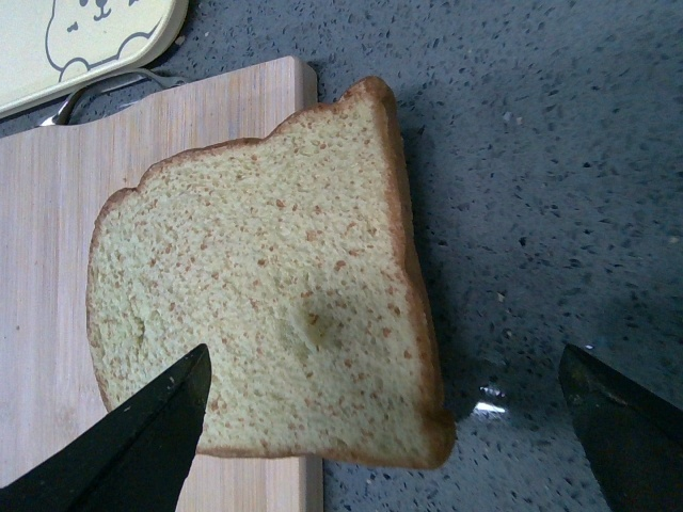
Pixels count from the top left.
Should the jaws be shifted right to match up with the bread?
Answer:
No
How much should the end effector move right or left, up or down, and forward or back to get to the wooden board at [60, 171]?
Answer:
Left: 156 millimeters, up: 0 millimeters and forward: 138 millimeters
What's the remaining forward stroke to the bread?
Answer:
48 millimeters
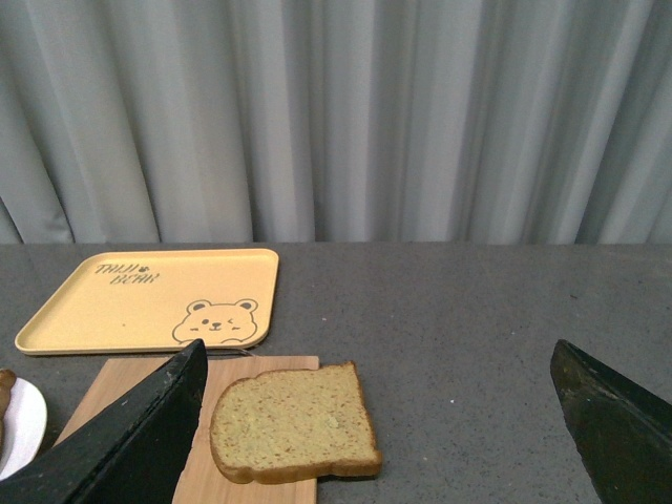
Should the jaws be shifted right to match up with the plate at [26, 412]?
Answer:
No
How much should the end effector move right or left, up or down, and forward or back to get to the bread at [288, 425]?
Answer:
Left: 53 millimeters, down: 254 millimeters and forward: 176 millimeters
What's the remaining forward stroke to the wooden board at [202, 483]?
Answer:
132 millimeters
